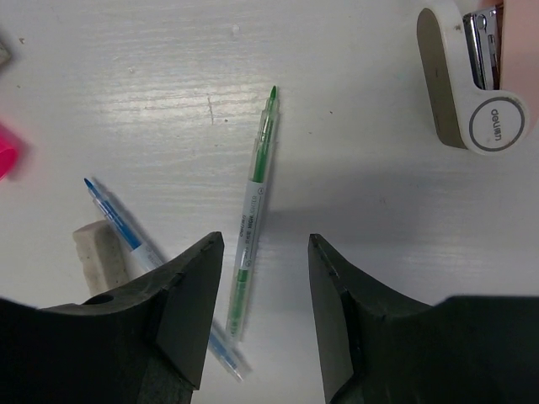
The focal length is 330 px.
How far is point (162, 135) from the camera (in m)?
0.169
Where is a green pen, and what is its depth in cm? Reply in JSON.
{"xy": [255, 193], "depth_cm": 17.0}
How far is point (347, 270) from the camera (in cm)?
9.9
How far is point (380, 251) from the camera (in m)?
0.173
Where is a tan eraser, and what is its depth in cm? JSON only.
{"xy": [96, 240], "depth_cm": 17.1}
